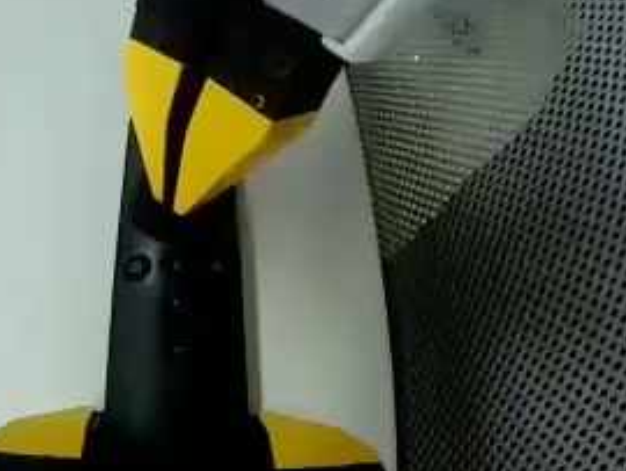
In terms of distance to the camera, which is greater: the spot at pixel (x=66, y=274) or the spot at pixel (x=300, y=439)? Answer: The spot at pixel (x=66, y=274), I'd say.
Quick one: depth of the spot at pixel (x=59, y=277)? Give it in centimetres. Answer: About 15.7 cm.
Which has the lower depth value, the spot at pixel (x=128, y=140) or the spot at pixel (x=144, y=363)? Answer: Should be the spot at pixel (x=144, y=363).
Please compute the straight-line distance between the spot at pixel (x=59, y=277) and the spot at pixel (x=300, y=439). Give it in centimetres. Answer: My estimate is 10.7 cm.
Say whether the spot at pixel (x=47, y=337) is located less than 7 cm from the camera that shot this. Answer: Nope
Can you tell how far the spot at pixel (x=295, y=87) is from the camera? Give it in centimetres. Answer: Roughly 11.6 cm from the viewpoint.
